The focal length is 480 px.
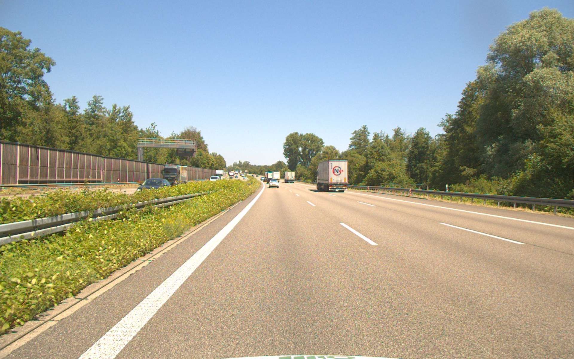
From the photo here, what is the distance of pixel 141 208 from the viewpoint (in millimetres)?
14604

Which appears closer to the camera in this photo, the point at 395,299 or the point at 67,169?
the point at 395,299

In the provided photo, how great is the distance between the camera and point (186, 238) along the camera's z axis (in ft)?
42.1

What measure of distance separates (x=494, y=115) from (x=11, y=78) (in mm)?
50553

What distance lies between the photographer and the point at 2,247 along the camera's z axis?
7225mm

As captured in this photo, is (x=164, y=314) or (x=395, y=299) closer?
(x=164, y=314)

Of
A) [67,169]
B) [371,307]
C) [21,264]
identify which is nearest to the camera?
[371,307]

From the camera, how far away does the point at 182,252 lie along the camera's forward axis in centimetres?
1006

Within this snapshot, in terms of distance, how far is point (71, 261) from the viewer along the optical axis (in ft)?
23.8

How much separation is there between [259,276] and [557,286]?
447 centimetres

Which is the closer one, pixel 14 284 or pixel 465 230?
pixel 14 284

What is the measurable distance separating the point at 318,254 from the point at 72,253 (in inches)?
184

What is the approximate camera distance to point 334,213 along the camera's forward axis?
22.3 m

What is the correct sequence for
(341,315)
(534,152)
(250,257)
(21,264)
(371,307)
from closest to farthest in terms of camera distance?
(341,315) < (371,307) < (21,264) < (250,257) < (534,152)

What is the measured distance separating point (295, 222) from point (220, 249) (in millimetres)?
7021

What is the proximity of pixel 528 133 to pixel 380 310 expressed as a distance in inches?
2114

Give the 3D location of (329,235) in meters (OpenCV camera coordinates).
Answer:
(1.04, 1.56, 13.36)

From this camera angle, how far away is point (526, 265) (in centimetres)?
874

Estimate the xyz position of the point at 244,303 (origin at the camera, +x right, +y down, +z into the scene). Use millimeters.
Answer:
(-586, 1510, 6020)

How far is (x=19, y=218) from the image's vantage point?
308 inches

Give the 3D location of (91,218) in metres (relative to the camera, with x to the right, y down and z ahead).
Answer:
(-4.29, 0.85, 10.32)

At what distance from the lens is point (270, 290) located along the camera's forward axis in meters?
6.78

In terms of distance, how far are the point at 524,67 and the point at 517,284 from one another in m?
52.9
